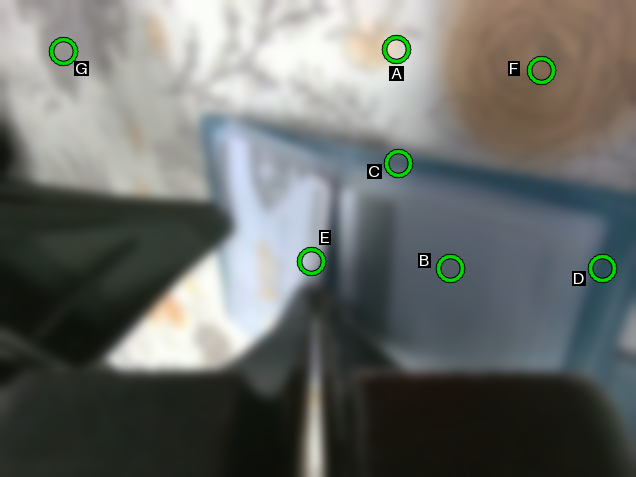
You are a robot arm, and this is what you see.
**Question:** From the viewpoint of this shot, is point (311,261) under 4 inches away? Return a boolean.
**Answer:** false

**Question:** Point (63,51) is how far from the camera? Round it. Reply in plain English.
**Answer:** That's 10 inches.

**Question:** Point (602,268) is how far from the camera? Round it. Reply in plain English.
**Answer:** 4 inches or so.

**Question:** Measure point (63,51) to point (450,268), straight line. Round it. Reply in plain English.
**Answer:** Roughly 10 inches in a straight line.

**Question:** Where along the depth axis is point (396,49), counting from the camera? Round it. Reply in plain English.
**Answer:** About 5 inches.

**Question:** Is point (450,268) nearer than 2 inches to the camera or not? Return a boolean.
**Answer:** false

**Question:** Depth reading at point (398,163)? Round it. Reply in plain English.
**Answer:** The camera is 5 inches from point (398,163).

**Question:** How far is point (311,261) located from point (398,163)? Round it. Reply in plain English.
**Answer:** About 2 inches.

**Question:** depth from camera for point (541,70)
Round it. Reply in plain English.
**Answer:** 4 inches or so.

